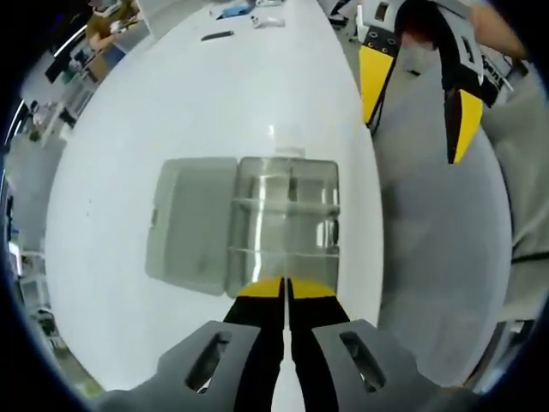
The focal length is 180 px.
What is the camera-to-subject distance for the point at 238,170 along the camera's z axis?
20.7 centimetres

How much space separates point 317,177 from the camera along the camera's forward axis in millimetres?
231

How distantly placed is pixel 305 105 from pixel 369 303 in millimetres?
332

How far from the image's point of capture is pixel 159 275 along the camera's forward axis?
0.18 metres

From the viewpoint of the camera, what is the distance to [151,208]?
241 millimetres

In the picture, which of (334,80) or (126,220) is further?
(334,80)

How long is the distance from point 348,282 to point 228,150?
10.10 inches

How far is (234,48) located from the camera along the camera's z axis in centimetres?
36.5

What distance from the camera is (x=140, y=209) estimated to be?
0.24 meters

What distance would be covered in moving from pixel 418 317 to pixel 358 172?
236 millimetres

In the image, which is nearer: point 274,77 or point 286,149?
point 286,149

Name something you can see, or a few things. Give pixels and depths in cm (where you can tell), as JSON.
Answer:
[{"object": "clear plastic box", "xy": [286, 220]}, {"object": "white table", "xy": [214, 94], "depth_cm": 30.5}]

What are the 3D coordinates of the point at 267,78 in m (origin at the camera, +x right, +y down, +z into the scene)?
(-0.031, -0.249, 0.314)

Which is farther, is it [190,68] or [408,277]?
[190,68]

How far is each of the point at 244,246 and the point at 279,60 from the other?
403 mm

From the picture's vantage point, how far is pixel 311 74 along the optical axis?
0.32 meters

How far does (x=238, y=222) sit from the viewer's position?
8.19 inches

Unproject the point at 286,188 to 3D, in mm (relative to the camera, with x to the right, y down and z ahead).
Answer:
(6, -15, 244)
